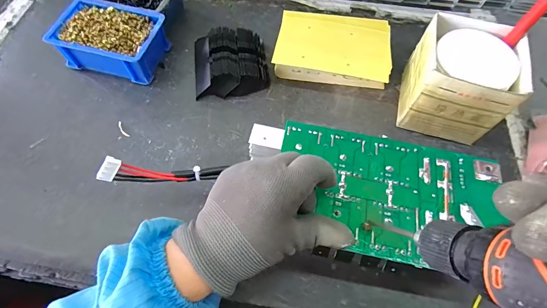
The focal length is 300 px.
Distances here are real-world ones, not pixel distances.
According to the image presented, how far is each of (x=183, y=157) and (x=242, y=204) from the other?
21.0 cm

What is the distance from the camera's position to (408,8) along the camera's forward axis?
59.1 centimetres

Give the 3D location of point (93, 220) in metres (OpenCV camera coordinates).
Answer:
(-0.220, 0.081, 0.364)

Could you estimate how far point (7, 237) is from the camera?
1.142 ft

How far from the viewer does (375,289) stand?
13.20 inches

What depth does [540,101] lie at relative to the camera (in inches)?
18.64

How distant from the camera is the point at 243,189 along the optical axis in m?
0.230

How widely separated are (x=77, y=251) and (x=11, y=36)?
430 millimetres

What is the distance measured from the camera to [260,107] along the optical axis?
454 millimetres

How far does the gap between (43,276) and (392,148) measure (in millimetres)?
413

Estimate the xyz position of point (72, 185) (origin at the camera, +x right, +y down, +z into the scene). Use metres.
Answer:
(-0.252, 0.039, 0.374)

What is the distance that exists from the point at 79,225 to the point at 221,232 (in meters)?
0.234

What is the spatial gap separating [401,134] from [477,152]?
101mm

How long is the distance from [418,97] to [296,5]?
310 millimetres

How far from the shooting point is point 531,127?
44.6cm

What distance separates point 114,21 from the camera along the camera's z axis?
45.0 centimetres

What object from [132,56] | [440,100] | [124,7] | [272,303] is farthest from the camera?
[124,7]

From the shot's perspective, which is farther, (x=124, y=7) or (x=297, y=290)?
(x=124, y=7)

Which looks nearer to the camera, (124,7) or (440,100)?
(440,100)

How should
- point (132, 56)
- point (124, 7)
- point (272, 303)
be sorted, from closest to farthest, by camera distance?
point (272, 303) → point (132, 56) → point (124, 7)

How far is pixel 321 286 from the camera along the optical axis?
336mm

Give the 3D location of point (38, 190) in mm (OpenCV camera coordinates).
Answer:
(-297, 46, 375)

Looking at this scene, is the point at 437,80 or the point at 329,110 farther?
the point at 329,110
